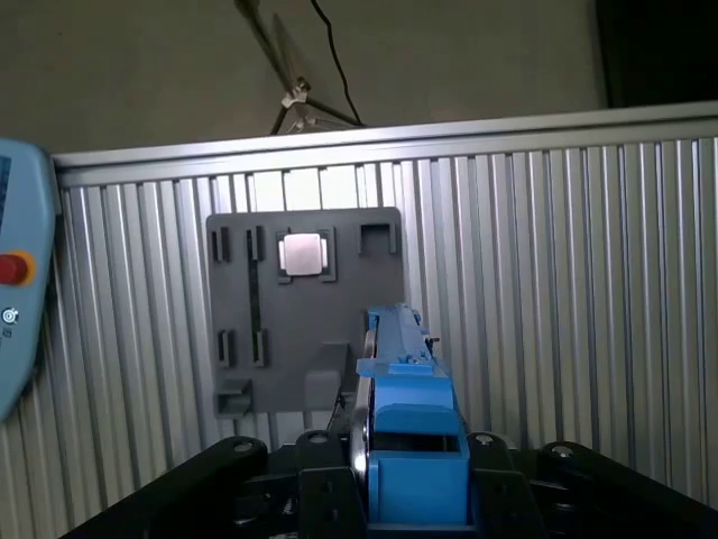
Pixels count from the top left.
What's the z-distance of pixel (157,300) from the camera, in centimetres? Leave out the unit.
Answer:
47.7
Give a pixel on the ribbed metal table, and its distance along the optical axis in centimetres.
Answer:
(561,282), 47.4 cm
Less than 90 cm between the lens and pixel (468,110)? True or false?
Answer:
false
